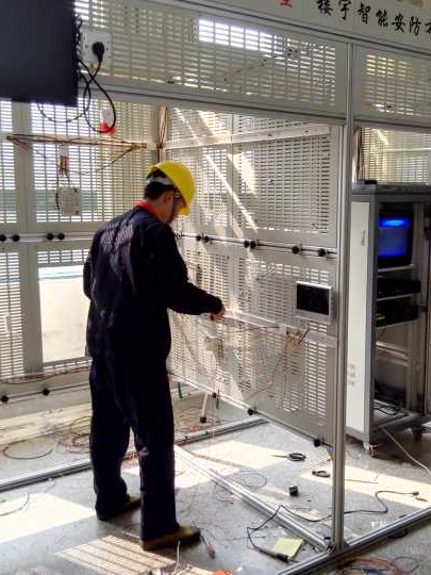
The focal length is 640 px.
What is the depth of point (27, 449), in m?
3.988
